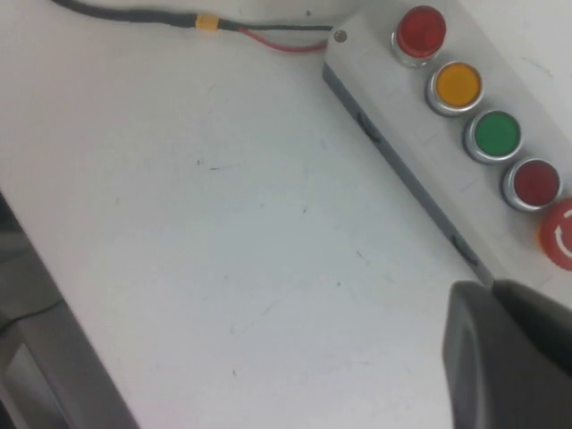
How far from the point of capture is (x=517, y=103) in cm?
31.3

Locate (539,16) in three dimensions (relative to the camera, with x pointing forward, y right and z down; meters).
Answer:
(0.376, 0.180, -0.141)

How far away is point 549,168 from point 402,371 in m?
0.16

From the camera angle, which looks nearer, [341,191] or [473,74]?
[473,74]

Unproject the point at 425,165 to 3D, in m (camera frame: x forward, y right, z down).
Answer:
(0.322, 0.088, -0.033)

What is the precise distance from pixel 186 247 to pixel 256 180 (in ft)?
0.22

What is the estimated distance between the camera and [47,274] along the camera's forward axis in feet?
1.24

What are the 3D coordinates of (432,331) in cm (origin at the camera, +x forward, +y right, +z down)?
(36.9, 10.4, 7.6)

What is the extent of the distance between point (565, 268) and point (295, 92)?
0.663ft

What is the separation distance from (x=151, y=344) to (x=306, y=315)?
0.354 ft

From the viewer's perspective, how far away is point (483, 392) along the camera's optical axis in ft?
0.16

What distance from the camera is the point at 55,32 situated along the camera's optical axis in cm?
38.4

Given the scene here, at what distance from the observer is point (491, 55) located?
318mm

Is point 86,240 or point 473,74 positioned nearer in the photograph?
point 473,74

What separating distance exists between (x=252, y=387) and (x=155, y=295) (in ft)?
0.30

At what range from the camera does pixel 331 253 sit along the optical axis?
373mm

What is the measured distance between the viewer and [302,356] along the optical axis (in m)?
0.37

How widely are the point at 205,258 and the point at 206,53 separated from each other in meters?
0.14

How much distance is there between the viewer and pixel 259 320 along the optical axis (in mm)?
371

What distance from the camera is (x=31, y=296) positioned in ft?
1.23
